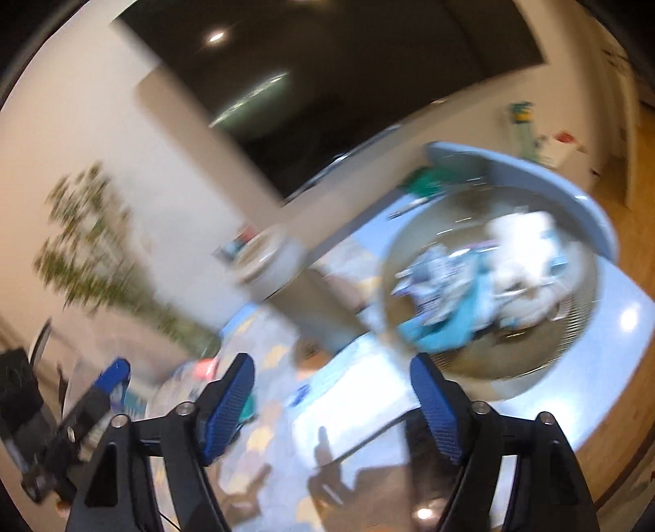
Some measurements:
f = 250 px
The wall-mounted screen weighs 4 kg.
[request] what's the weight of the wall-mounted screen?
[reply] 4 kg
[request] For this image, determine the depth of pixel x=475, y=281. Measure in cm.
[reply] 24 centimetres
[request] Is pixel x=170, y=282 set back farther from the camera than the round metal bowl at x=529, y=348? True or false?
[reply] True
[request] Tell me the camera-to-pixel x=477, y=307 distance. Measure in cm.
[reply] 24 centimetres
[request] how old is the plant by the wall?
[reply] Can't tell the plant's age from a photo.
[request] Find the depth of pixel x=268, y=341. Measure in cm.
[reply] 46 centimetres
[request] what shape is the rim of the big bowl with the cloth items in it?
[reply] round
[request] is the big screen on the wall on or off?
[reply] looks off, it's dark
